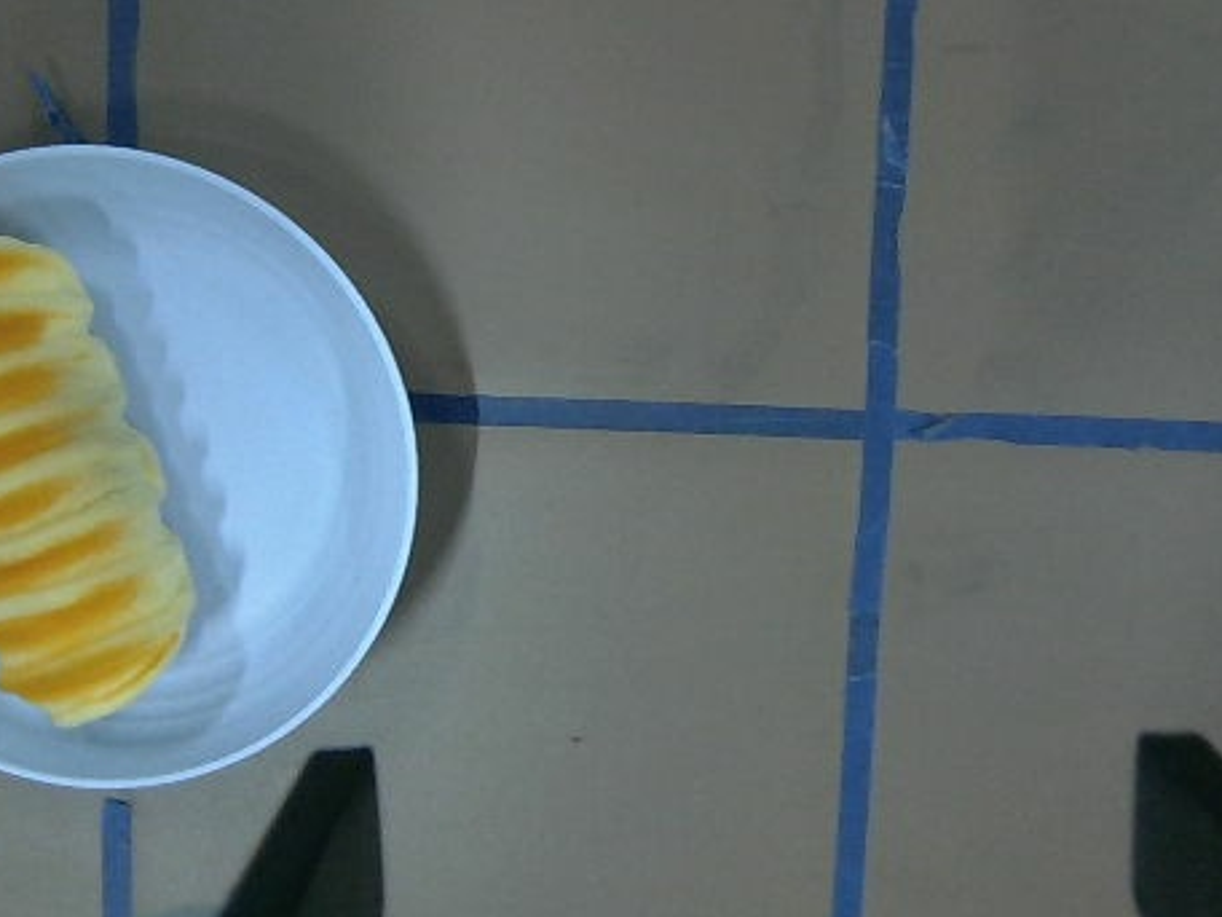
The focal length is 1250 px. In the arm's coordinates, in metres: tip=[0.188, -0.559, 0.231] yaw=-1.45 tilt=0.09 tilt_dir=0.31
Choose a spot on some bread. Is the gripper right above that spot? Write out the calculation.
Bread: pixel (33, 473)
Spot straight below the gripper: (710, 480)
Gap right in the picture ≈ -0.199 m
Gap up in the picture ≈ 0.013 m
Picture right, in the arm's axes = (cos(yaw), sin(yaw)) = (cos(-1.45), sin(-1.45)) = (0.121, -0.993)
Picture up, in the arm's axes = (-sin(yaw), cos(yaw)) = (0.993, 0.121)
Move = gap right × picture right + gap up × picture up = -0.199 × (0.121, -0.993) + 0.013 × (0.993, 0.121) = (-0.011, 0.199) m
Goal = tip + move = (0.188, -0.559) + (-0.011, 0.199) = (0.177, -0.360) m
Distance to move = √((-0.011)² + 0.199²) = 0.199 m
Lined up (within 0.02 m)? 0.199 ≥ 0.02, so no
